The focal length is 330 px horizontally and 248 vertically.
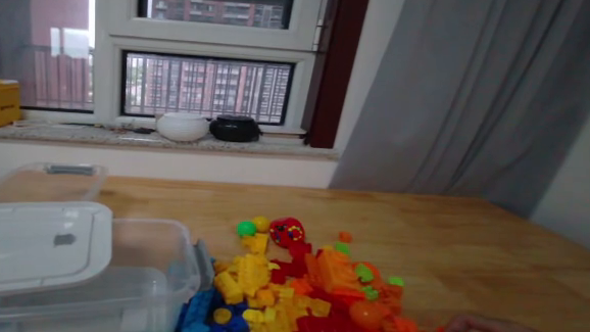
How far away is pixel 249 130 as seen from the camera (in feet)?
2.83

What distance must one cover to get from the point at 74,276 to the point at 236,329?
201mm

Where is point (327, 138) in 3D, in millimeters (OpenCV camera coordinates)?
(84, -104, 921)

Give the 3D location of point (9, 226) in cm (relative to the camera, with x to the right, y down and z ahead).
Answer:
(-33.1, 9.8, 34.1)

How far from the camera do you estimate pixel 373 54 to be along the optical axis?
809 mm

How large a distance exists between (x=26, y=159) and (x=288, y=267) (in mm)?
588

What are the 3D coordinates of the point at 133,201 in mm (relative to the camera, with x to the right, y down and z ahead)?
(-366, 110, 712)

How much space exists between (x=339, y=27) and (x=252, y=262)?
72.0 centimetres

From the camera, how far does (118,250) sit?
0.47 metres

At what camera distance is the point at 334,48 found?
0.81 m

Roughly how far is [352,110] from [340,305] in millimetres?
589

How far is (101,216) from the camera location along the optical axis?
0.41m

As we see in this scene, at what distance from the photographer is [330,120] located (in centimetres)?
89.9

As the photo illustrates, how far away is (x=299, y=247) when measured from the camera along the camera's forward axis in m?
0.64

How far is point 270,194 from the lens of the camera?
34.99 inches

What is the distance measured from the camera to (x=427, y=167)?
0.98m
